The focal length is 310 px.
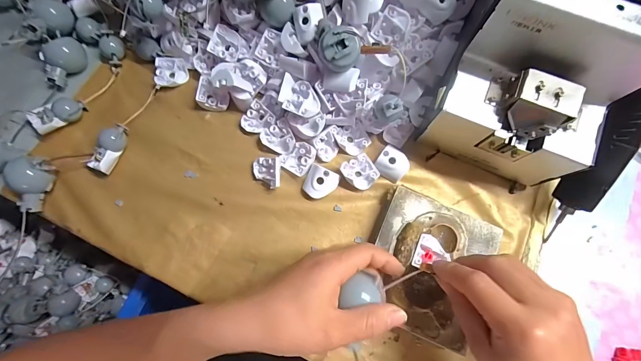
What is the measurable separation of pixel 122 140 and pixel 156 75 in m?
0.080

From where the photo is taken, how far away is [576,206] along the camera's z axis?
283 millimetres

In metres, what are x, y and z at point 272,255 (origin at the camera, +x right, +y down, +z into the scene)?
(-0.046, 0.072, 0.295)

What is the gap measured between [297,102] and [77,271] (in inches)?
17.82

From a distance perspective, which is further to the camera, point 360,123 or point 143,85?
point 143,85

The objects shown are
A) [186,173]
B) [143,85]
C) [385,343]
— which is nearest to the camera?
[385,343]

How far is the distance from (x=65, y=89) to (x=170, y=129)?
0.131 m

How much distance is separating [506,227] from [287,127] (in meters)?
0.239

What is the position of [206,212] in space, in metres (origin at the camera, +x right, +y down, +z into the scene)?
(-0.114, 0.032, 0.306)

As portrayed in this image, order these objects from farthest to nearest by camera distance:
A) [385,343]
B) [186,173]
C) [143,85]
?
[143,85], [186,173], [385,343]

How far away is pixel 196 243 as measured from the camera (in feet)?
0.987

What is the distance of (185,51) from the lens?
0.331 meters

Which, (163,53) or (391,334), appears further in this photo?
(163,53)

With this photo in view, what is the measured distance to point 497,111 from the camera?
0.823 ft

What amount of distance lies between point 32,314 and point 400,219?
0.503 m

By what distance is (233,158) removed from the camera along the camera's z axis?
1.055ft

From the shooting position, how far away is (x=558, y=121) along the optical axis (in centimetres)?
23.8

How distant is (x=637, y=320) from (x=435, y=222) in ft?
0.689

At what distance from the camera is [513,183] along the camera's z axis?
318mm

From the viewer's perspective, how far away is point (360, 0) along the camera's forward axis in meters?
0.277

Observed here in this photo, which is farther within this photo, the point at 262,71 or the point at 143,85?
the point at 143,85

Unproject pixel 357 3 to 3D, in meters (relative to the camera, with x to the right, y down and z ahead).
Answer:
(0.033, -0.160, 0.278)

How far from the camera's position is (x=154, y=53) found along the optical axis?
0.340 m
